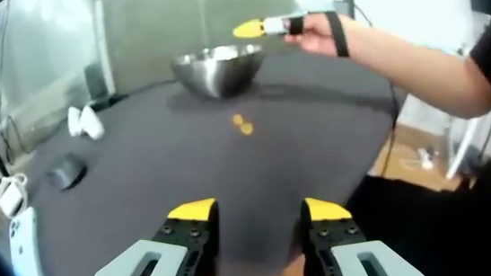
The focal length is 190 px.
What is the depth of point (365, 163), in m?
0.175
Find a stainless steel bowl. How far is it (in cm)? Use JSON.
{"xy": [222, 71], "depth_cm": 31.4}
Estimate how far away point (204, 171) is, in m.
0.192
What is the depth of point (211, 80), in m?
0.323
